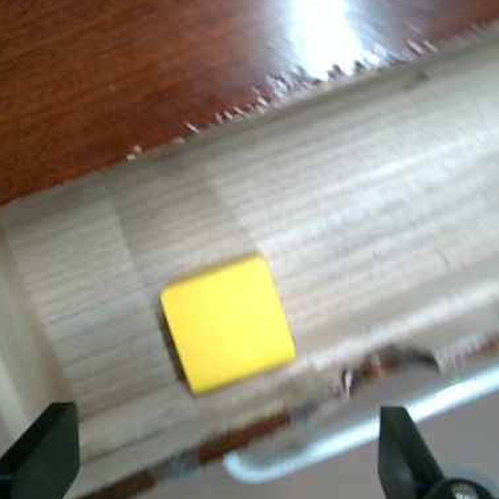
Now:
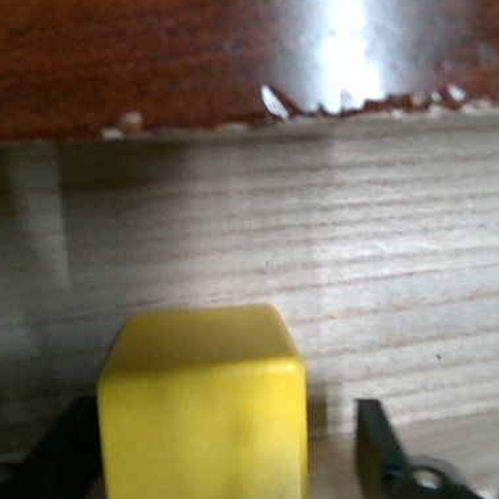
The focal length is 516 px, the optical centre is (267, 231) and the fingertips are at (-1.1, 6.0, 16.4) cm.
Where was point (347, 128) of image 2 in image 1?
[270, 127]
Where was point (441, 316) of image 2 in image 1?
[367, 228]
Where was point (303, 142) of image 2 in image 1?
[246, 146]
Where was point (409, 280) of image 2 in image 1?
[339, 211]
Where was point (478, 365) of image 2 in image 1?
[404, 255]
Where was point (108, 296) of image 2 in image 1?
[158, 268]
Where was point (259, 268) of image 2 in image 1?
[243, 228]
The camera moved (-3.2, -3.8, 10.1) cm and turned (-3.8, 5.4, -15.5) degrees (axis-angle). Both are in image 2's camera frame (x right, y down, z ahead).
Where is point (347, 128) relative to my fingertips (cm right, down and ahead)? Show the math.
Match in image 1: (270, 127)
Lens distortion: small
Without the rotation = (270, 127) rotated by (3.8, -5.4, 15.5) degrees = (254, 89)
Parallax in x = 254 − 347 = -93 px
Pixels from centre = 254 − 267 = -13 px
Depth = (focal length × move right − pixels from centre × move ahead) / parallax = (516 × (-3.2) − (-13) × 10.1) / (-93) = (-1651.2 − (-131.3)) / (-93) = -1519.9 / (-93) = 16.3 cm
Right of the camera = (x − centre x) × depth / focal length = (347 − 267) × 16.3 / 516 = 2.5 cm
Down from the camera = (y − centre y) × depth / focal length = (128 − 231) × 16.3 / 516 = -3.3 cm
Offset = (right, down, depth) − fingertips = (2.5, -3.3, 16.3) − (-1.1, 6.0, 16.4) = (3.6, -9.3, -0.1) cm
Between the fingers? no
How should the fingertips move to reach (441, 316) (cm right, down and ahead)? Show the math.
Match in image 1: (367, 228)
Lens distortion: small
Without the rotation = (367, 228) rotated by (3.8, -5.4, 15.5) degrees = (320, 214)
Parallax in x = 320 − 441 = -121 px
Pixels from centre = 320 − 267 = 53 px
Depth = (focal length × move right − pixels from centre × move ahead) / parallax = (516 × (-3.2) − 53 × 10.1) / (-121) = (-1651.2 − 535.3) / (-121) = -2186.5 / (-121) = 18.1 cm
Right of the camera = (x − centre x) × depth / focal length = (441 − 267) × 18.1 / 516 = 6.1 cm
Down from the camera = (y − centre y) × depth / focal length = (316 − 231) × 18.1 / 516 = 3.0 cm
Offset = (right, down, depth) − fingertips = (6.1, 3.0, 18.1) − (-1.1, 6.0, 16.4) = (7.2, -3.0, 1.7) cm
Between the fingers? no
